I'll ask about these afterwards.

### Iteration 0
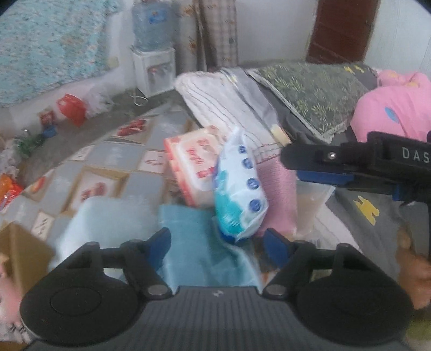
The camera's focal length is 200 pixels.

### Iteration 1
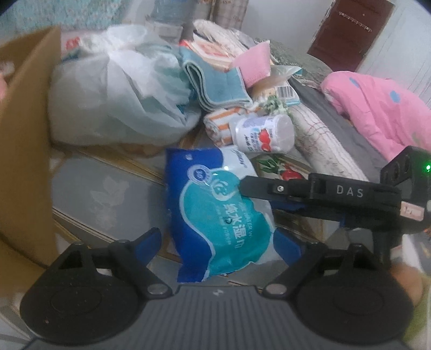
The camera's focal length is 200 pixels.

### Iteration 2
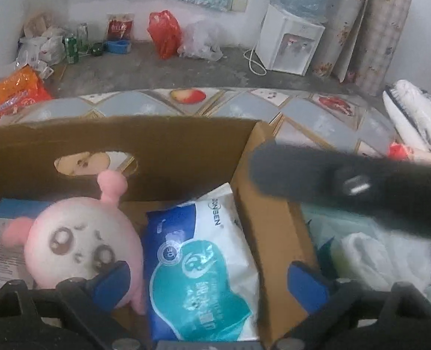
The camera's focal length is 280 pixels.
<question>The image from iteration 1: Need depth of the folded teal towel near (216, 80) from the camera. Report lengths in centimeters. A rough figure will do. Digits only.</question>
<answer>28</answer>

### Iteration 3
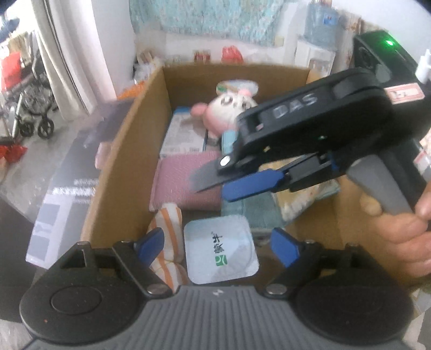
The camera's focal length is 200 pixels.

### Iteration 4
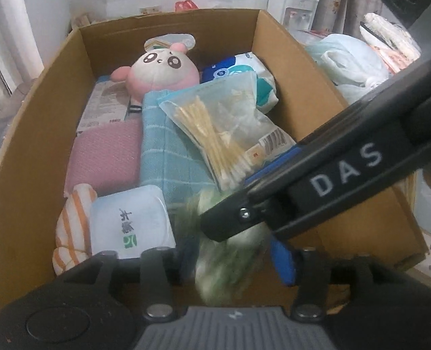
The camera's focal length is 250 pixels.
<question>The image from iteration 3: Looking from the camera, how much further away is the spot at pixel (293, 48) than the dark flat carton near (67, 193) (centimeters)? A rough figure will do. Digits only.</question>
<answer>110</answer>
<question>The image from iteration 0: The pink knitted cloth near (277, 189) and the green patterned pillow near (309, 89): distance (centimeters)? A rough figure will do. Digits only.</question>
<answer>38</answer>
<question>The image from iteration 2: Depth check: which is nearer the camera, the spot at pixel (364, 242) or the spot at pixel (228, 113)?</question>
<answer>spot at pixel (364, 242)</answer>
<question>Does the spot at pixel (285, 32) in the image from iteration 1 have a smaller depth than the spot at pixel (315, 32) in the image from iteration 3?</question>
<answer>No</answer>
